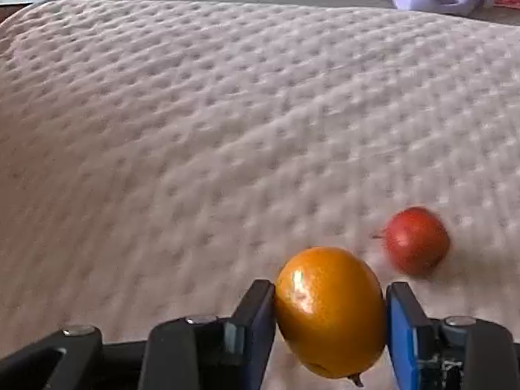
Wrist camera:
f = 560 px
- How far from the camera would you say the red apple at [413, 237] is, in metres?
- Depth: 0.246 m.
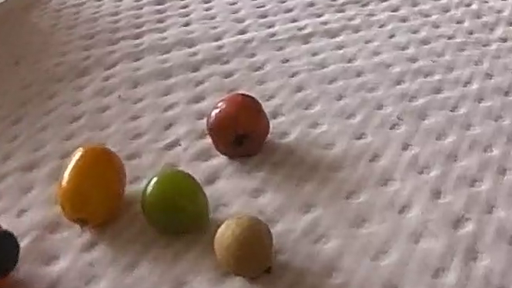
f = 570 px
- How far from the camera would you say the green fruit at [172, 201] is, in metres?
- Depth: 0.237 m.
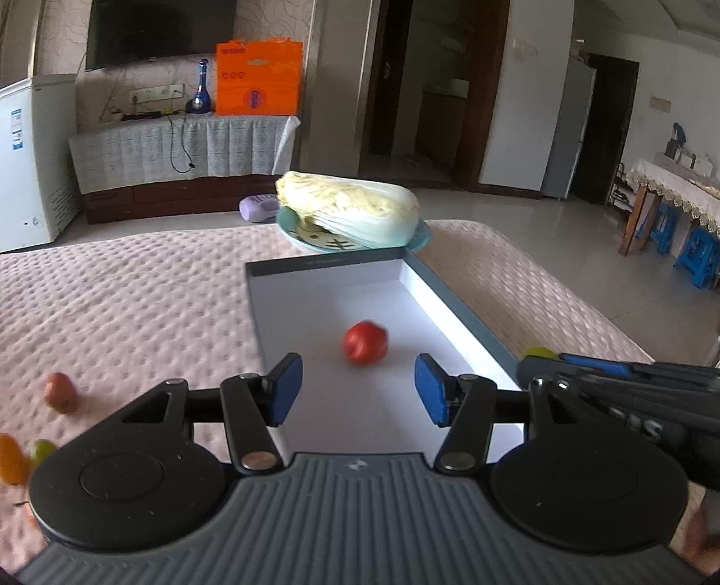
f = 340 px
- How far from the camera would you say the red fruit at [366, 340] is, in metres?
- Depth: 0.257 m.
